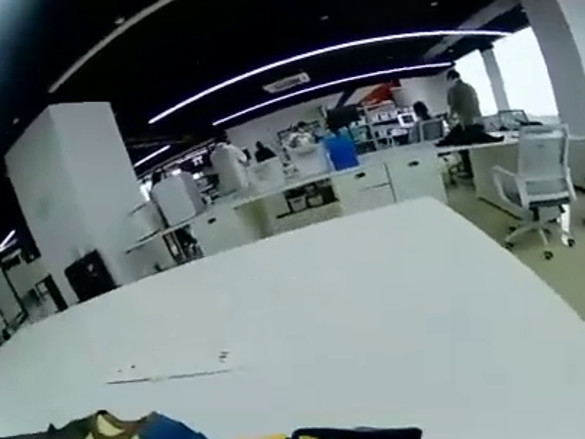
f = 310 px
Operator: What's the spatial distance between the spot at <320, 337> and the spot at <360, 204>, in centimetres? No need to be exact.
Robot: The distance is about 185 centimetres.
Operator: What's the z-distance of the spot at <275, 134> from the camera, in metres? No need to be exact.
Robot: The spot at <275, 134> sits about 6.41 metres away.
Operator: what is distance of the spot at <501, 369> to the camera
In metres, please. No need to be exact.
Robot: It's roughly 0.23 metres from the lens.
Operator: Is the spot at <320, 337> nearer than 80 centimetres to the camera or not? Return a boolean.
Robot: true
